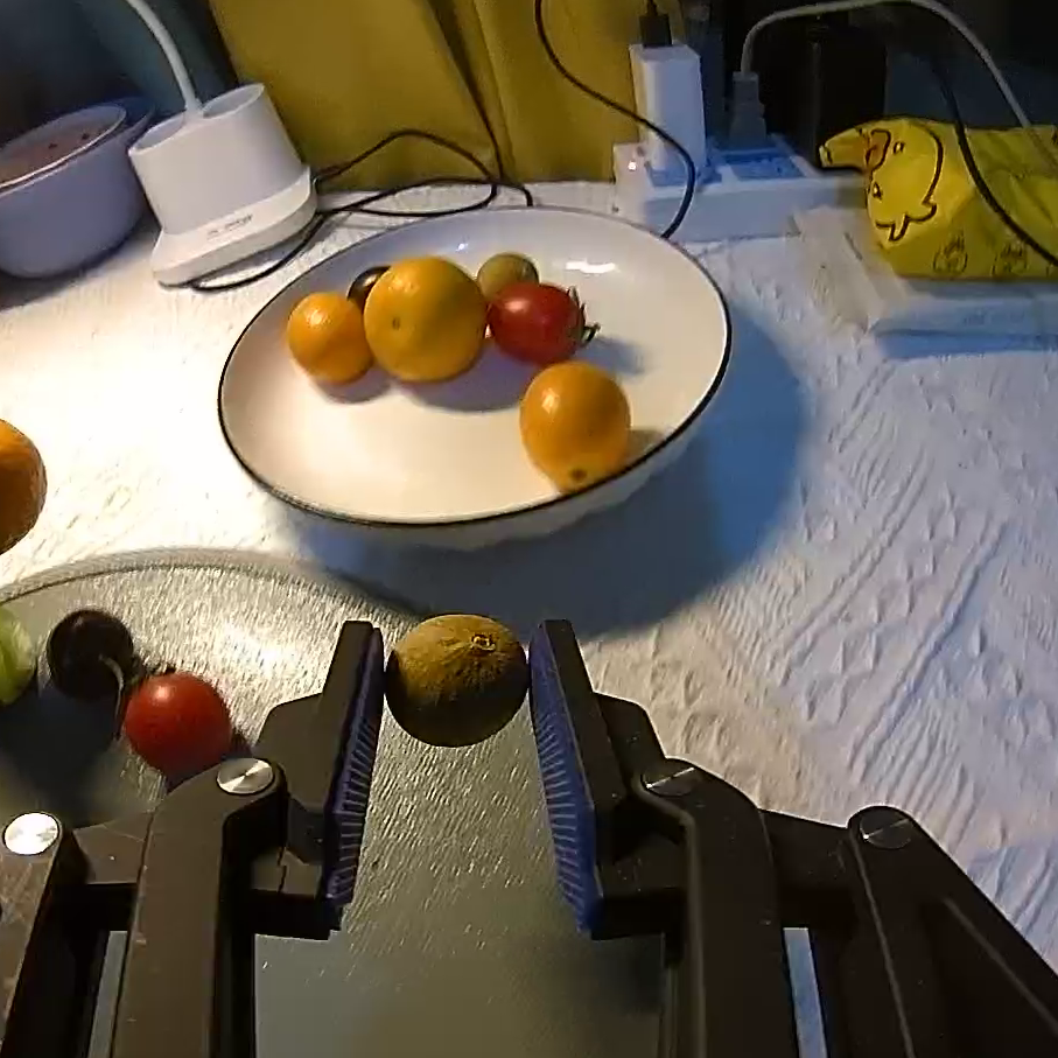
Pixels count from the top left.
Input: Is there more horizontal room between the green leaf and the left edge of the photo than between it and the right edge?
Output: no
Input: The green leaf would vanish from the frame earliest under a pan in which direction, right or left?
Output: right
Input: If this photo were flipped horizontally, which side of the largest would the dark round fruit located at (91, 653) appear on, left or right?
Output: right
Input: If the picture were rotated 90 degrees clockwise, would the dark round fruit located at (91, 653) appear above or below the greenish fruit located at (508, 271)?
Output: above
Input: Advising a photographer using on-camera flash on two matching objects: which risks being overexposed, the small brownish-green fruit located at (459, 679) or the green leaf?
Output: the small brownish-green fruit
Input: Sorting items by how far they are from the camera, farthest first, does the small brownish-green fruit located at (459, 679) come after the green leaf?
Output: yes
